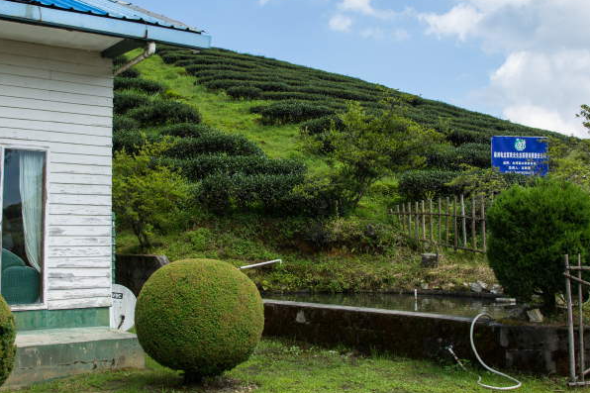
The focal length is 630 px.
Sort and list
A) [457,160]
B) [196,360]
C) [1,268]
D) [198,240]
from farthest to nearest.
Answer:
[457,160], [198,240], [1,268], [196,360]

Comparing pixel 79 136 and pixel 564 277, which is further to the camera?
pixel 79 136

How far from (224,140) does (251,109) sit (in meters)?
9.55

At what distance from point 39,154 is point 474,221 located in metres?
9.07

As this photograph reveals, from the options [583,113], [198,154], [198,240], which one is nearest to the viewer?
[583,113]

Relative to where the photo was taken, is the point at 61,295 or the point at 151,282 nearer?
the point at 151,282

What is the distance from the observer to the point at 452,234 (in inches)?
604

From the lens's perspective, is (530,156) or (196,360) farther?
(530,156)

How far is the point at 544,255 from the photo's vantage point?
6583 mm

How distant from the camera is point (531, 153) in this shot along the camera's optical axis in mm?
15237

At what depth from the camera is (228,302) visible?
6.04 meters

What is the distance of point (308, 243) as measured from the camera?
1442 cm

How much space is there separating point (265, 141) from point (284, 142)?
0.70 metres

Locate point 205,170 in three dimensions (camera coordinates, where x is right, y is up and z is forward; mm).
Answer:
(-2356, 685, 16399)

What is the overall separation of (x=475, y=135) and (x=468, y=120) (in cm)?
650

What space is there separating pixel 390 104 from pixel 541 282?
935 centimetres

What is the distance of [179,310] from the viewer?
594cm

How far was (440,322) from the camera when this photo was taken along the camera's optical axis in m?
7.51

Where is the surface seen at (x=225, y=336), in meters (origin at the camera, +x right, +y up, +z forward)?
(-0.66, -1.29, 5.95)

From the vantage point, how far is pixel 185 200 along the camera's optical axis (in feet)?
47.9

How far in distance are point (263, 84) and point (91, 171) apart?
26.1m

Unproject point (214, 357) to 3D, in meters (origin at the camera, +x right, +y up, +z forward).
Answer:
(-0.76, -1.49, 5.95)

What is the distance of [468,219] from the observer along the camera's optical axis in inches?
552
